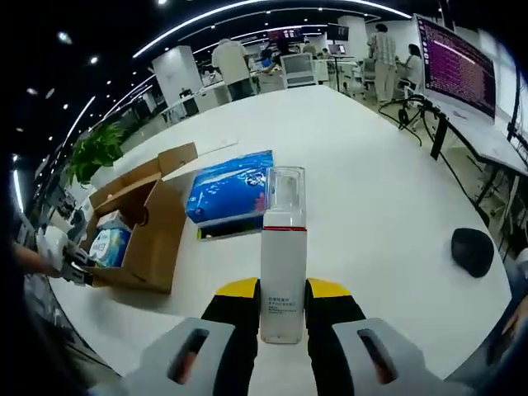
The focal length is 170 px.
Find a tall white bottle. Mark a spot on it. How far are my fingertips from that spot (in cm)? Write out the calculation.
Where the fingertips would meet: pixel (292, 272), depth ≈ 12.8 cm
Tall white bottle: pixel (283, 264), depth ≈ 9.8 cm
Forward = object depth − fingertip depth = 9.8 − 12.8 = -3.0 cm
Right of the fingertips ≈ -0.8 cm
Down from the fingertips ≈ -1.8 cm
Straight-line distance = √(forward² + right² + down²) = √((-3.0)² + (-0.8)² + (-1.8)²) = 3.6 cm
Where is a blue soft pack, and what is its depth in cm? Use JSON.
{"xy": [229, 191], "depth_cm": 21.7}
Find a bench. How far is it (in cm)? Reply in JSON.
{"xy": [371, 190], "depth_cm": 24.5}
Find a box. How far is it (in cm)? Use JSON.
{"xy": [136, 227], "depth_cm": 16.3}
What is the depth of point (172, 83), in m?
3.581
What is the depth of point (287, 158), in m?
0.342
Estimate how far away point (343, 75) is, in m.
2.929
